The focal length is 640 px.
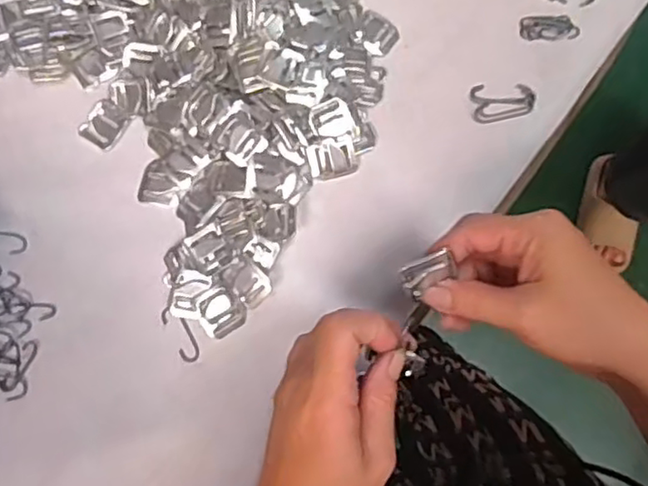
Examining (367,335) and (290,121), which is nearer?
(367,335)

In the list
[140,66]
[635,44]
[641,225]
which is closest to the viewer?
[140,66]

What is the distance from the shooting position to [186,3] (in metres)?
0.492

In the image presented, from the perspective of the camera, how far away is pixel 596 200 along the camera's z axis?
1292mm

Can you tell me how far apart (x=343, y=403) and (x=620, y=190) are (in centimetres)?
110.8

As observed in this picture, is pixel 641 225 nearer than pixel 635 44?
Yes

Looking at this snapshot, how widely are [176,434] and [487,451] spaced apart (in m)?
0.283

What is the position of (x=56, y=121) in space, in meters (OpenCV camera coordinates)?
(-0.207, -0.094, 0.492)

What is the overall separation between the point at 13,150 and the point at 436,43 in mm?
341

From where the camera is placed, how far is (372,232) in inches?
18.71

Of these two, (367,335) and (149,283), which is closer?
(367,335)

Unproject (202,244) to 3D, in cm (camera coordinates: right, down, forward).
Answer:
(-8.7, 0.1, 45.7)

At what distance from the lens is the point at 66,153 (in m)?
0.487

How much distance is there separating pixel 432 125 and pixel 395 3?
0.109 m

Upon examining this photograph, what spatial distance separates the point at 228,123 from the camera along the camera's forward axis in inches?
18.50

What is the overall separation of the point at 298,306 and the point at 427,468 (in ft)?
0.679

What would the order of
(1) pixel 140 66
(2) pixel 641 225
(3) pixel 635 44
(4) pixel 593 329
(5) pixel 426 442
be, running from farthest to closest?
(3) pixel 635 44 → (2) pixel 641 225 → (5) pixel 426 442 → (1) pixel 140 66 → (4) pixel 593 329

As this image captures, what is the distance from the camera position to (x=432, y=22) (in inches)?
20.39

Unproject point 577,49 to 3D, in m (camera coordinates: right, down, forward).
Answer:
(0.199, -0.152, 0.510)

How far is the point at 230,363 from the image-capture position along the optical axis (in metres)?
0.453

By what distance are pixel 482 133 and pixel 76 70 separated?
0.320m

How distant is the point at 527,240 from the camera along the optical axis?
0.325m

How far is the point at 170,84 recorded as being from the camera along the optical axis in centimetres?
48.2
